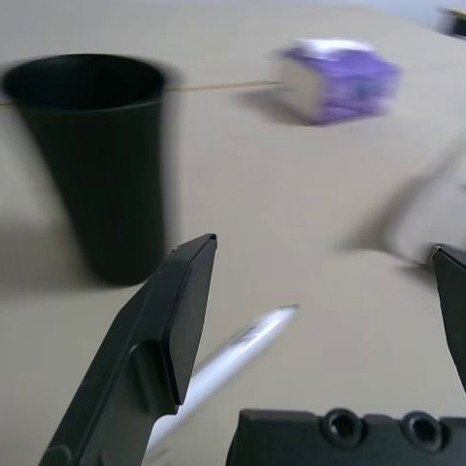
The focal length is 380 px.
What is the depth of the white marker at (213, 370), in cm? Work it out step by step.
Actual span: about 1.4 cm
Edges: (206, 362), (224, 382)
Span in pixels = sqrt((224 - 206)^2 + (382 - 362)^2) = 27 px
Distance = focal length * actual span / span in pixels = 380 * 1.4 / 27 = 19.7 cm
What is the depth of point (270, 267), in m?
0.27
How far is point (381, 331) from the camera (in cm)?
23.7
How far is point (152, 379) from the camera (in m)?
0.08
